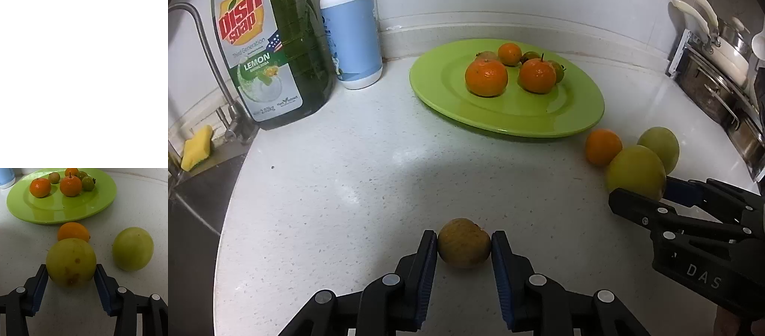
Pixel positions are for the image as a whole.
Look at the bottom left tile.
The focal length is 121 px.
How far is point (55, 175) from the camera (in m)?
0.239
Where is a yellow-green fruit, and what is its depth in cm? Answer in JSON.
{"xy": [71, 261], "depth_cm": 9.4}
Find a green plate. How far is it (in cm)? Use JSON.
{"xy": [22, 206], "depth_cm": 20.0}
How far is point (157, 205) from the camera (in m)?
0.202
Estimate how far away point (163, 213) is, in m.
0.188
